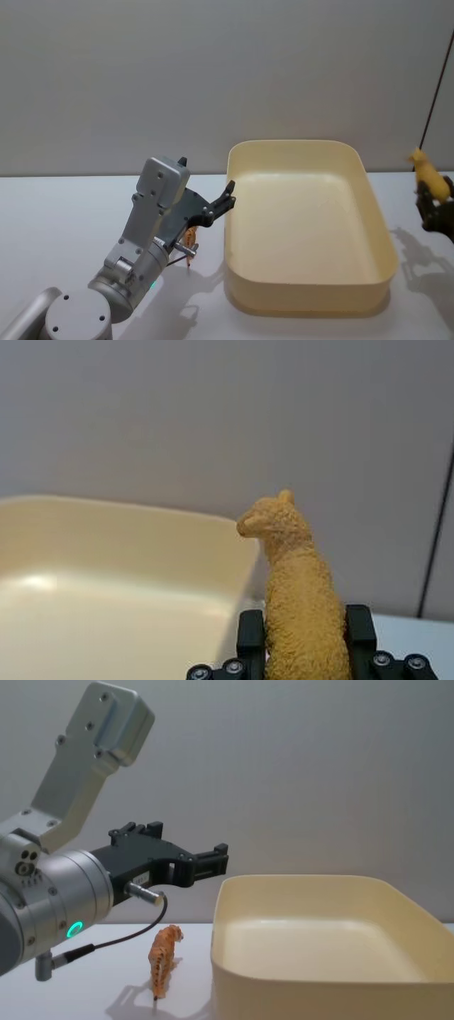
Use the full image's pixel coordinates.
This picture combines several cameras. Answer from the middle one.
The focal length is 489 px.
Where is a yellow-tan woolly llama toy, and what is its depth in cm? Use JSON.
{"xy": [297, 617], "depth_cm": 16.2}
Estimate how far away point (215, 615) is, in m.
0.41
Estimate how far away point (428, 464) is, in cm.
36.3
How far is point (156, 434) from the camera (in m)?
0.38
